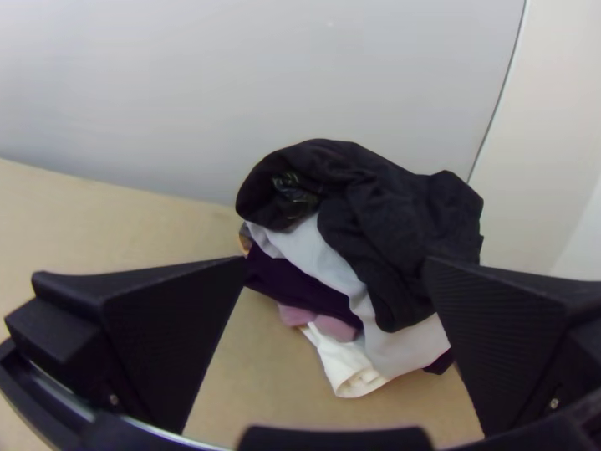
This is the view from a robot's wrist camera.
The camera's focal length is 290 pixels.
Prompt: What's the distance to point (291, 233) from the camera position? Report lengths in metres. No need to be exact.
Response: It's about 0.29 m away.

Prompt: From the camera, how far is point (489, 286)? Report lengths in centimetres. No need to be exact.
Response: Depth: 6 cm.

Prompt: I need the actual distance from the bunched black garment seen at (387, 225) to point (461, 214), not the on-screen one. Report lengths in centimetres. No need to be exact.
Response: roughly 10 cm

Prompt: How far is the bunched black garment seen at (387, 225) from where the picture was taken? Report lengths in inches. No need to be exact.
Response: The depth is 8 in.

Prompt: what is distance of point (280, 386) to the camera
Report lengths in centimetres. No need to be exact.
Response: Somewhere near 26 cm.

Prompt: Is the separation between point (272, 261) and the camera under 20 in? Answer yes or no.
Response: Yes.

